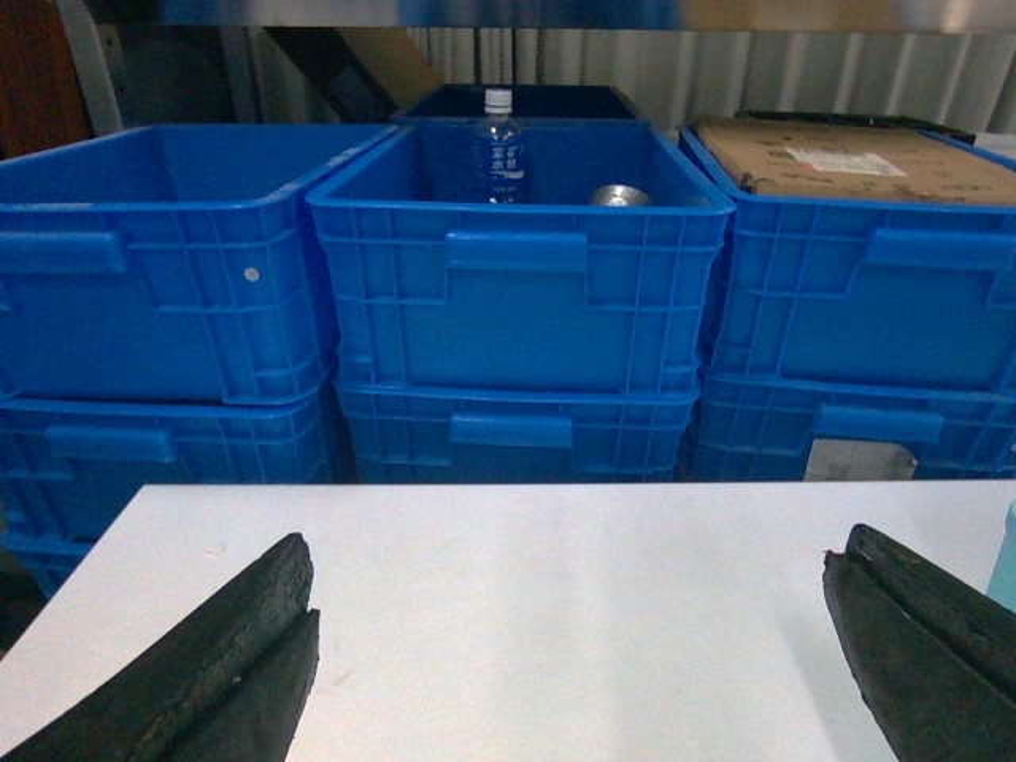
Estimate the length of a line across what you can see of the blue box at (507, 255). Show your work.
Real span ≈ 28.5 cm
Edges: (328, 252), (712, 260)
Span in the image = √((712 - 328)² + (260 - 252)²) = 384 px
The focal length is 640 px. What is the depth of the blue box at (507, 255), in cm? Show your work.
Distance = focal length · real span / span in the image = 640 · 28.5 / 384 = 47.5 cm
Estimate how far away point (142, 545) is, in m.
0.452
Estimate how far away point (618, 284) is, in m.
0.483
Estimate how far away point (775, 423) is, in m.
0.580
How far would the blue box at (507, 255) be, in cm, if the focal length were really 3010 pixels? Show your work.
Distance = focal length · real span / span in the image = 3010 · 28.5 / 384 = 223.4 cm
